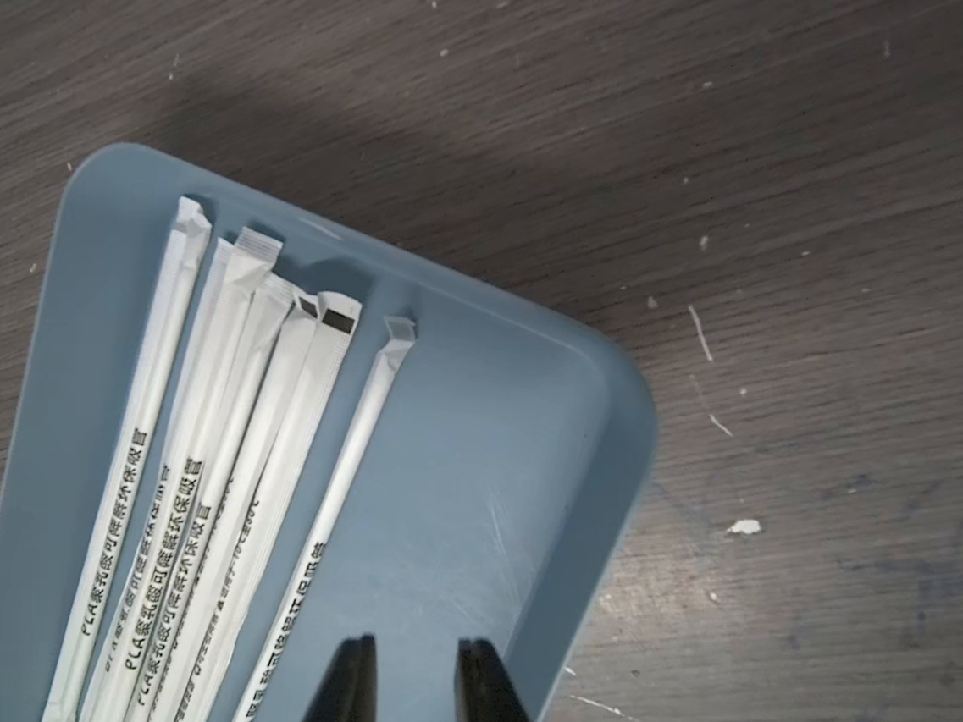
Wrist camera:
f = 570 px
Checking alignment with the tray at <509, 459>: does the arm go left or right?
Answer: right
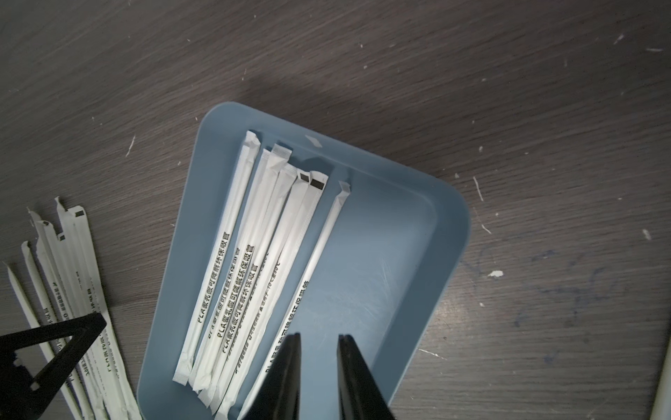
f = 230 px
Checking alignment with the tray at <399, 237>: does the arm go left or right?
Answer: right
